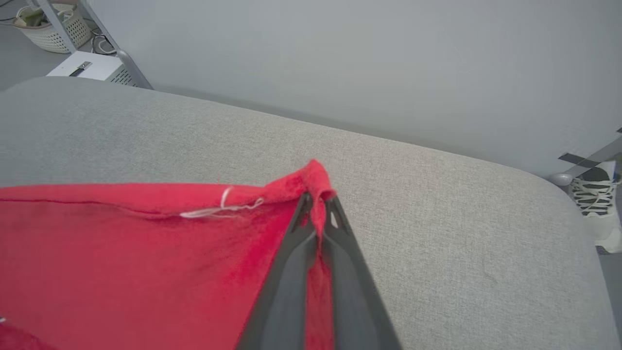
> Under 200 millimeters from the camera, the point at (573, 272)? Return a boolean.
false
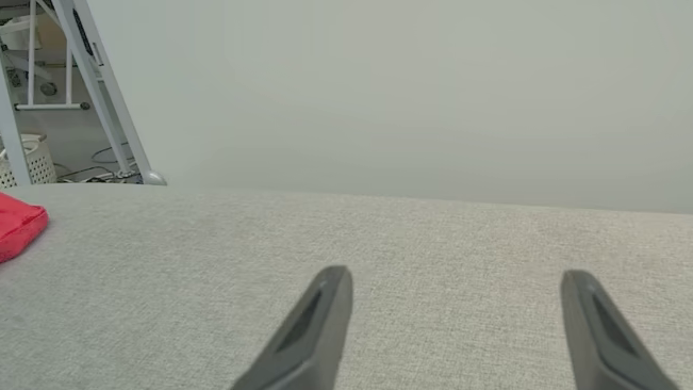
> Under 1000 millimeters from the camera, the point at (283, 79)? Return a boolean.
true
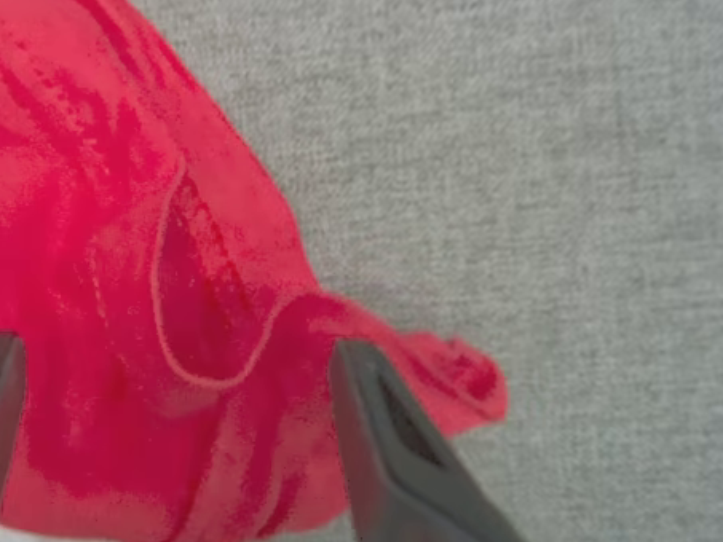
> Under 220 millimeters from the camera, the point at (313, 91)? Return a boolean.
true
